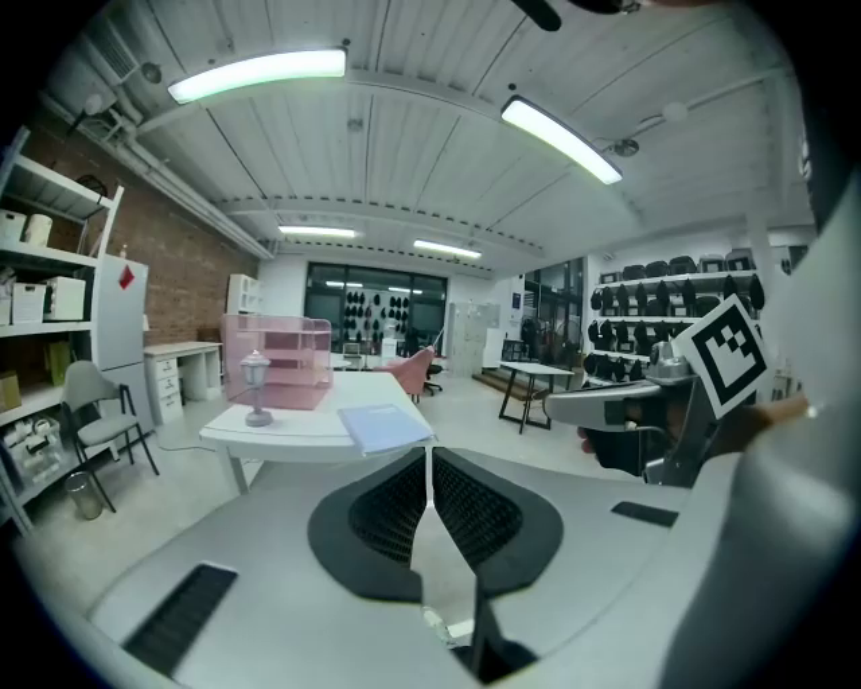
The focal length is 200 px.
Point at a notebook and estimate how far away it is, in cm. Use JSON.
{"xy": [385, 425], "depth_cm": 52.7}
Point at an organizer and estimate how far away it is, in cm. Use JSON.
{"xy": [279, 359], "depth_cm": 53.6}
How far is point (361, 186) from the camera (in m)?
2.214
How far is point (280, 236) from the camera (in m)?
3.473
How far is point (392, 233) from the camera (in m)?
3.641
